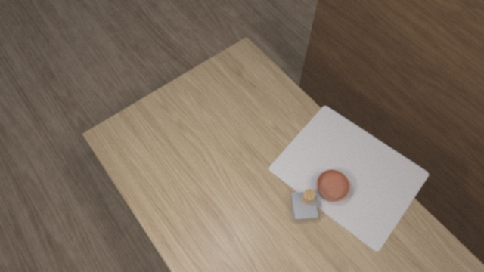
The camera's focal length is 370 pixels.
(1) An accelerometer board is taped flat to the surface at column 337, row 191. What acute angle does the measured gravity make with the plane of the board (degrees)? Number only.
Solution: 89
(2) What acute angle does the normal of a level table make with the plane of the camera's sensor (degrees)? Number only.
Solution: 62
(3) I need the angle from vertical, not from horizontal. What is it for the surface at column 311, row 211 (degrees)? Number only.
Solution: 90
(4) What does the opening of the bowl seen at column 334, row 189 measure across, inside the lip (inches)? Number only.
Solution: 3
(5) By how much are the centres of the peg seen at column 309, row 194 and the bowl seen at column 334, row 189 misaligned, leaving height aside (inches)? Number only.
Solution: 3
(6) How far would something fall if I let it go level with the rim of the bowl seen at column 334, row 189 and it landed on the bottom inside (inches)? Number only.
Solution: 1
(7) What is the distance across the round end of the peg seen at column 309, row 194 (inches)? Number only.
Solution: 1
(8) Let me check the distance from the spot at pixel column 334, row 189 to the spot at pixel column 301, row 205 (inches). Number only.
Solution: 4
